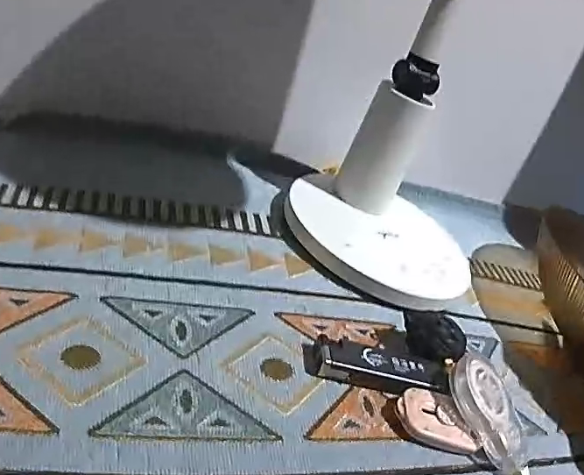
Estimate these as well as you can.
**Question:** please estimate depth for pixel (124,301)
Options: 437 mm | 271 mm
**Answer:** 271 mm

**Question:** please estimate depth for pixel (29,101)
Options: 545 mm | 380 mm
**Answer:** 380 mm

**Question:** please estimate depth for pixel (538,166)
Options: 883 mm | 344 mm | 1414 mm | 551 mm
**Answer:** 551 mm

**Question:** please estimate depth for pixel (112,16)
Options: 113 mm | 366 mm | 204 mm
**Answer:** 366 mm

